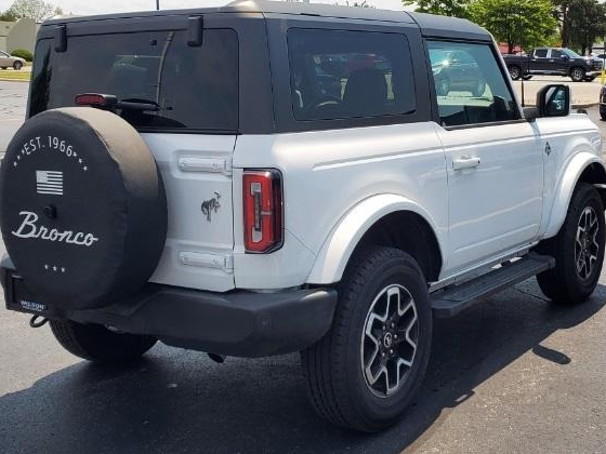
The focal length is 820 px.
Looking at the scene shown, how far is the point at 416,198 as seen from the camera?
3.96m

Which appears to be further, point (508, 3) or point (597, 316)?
point (508, 3)

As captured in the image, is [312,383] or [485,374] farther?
[485,374]

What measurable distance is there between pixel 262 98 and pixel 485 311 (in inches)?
117

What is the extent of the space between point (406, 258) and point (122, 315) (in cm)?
131

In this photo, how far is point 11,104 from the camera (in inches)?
1039

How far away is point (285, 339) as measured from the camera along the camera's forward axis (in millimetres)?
3270

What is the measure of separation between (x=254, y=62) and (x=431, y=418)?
74.0 inches

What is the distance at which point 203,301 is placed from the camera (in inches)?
130

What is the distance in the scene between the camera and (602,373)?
14.7ft

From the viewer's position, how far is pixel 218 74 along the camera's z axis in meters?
3.42

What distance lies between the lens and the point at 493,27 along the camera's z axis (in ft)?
183

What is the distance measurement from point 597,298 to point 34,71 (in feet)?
13.5

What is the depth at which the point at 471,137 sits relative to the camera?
447 cm

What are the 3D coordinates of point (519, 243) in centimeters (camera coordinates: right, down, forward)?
(133, 10, 507)

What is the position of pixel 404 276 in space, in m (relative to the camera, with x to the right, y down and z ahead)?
(0.47, 0.23, 3.81)

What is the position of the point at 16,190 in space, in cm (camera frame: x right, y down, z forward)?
(-121, -15, 346)

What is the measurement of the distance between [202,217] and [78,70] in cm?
115

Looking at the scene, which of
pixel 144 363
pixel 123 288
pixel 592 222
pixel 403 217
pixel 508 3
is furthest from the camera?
pixel 508 3

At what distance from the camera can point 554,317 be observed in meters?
5.54

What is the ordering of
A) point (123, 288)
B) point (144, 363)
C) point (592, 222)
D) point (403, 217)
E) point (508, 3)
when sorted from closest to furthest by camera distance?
point (123, 288)
point (403, 217)
point (144, 363)
point (592, 222)
point (508, 3)

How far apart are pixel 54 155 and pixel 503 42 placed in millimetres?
58894

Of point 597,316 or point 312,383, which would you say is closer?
point 312,383
